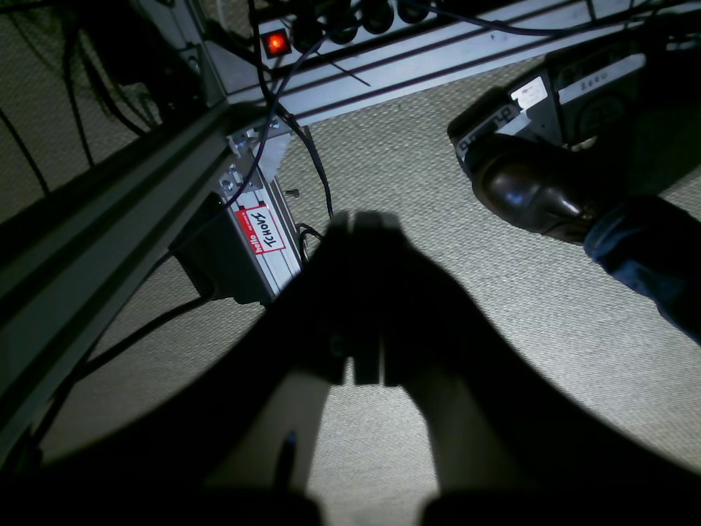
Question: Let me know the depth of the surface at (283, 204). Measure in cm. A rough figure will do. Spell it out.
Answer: Sixty-three centimetres

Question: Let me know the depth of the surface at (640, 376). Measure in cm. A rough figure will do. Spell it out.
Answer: Eighty-four centimetres

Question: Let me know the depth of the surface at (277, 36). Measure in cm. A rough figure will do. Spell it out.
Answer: Forty-seven centimetres

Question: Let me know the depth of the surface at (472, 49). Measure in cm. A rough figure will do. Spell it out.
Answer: Forty-seven centimetres

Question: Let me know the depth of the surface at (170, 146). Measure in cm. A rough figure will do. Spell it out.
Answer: Thirty-six centimetres

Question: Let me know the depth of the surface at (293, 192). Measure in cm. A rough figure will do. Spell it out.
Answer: Sixty-four centimetres

